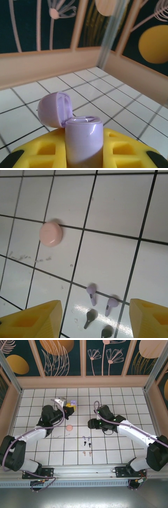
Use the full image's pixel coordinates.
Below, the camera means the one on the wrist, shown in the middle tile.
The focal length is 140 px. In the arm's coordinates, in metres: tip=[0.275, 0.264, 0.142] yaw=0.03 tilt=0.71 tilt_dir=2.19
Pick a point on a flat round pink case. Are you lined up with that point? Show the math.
Flat round pink case: pixel (51, 233)
Where the gripper would land if lowered vertically: (131, 286)
Gap right in the image ≈ -0.139 m
Gap up in the image ≈ 0.094 m
Image right, in the arm's axes = (cos(yaw), sin(yaw)) = (cos(0.03), sin(0.03)) = (1.000, 0.030)
Image up, in the arm's axes = (-sin(yaw), cos(yaw)) = (-0.030, 1.000)
Move = gap right × image right + gap up × image up = -0.139 × (1.000, 0.030) + 0.094 × (-0.030, 1.000) = (-0.142, 0.090) m
New position = tip + move = (0.275, 0.264) + (-0.142, 0.090) = (0.133, 0.354) m
Distance to move = √((-0.142)² + 0.090²) = 0.168 m
Lined up (within 0.02 m)? 0.168 ≥ 0.02, so no
